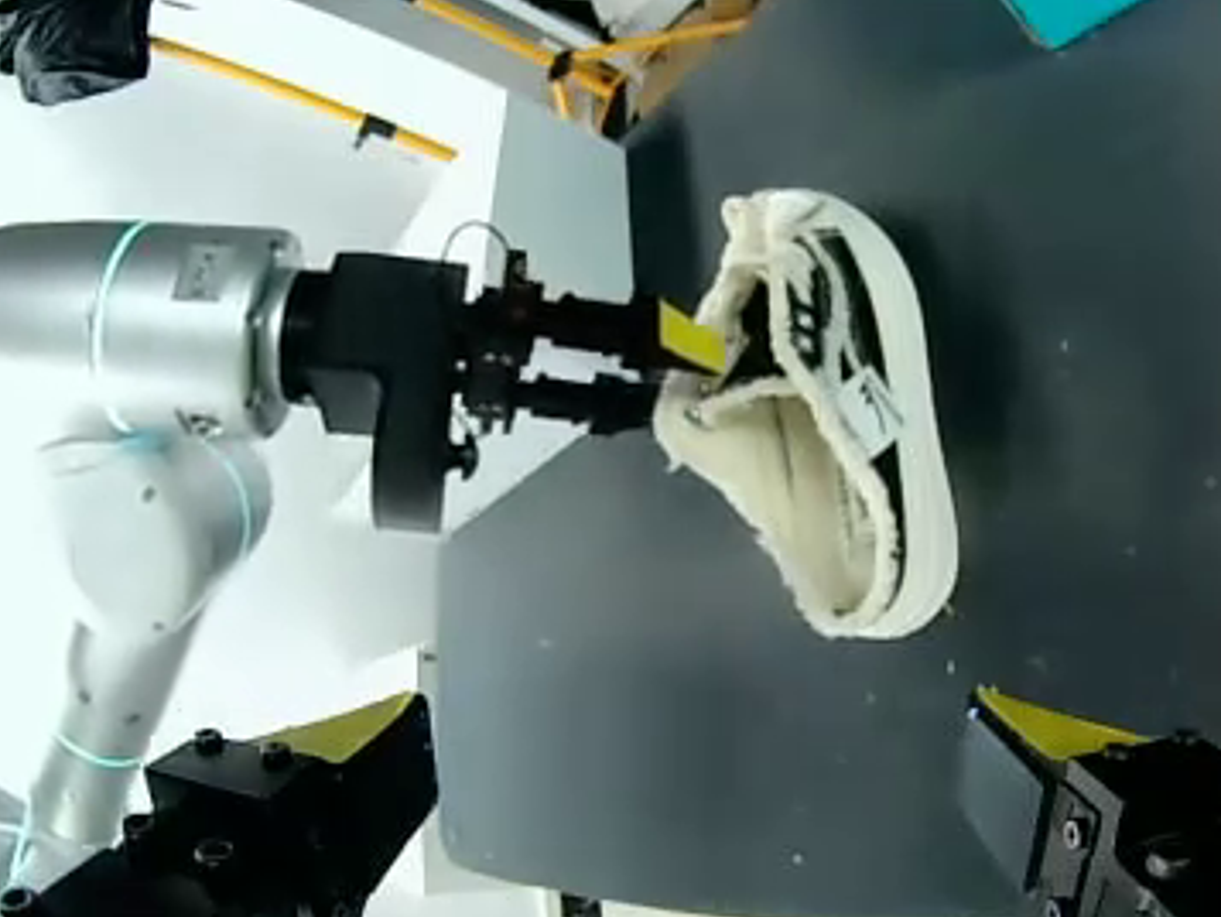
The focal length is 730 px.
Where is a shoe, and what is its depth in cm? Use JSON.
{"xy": [822, 275], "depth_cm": 34.9}
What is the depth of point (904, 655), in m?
0.330
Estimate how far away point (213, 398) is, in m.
0.247
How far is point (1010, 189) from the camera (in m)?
0.338
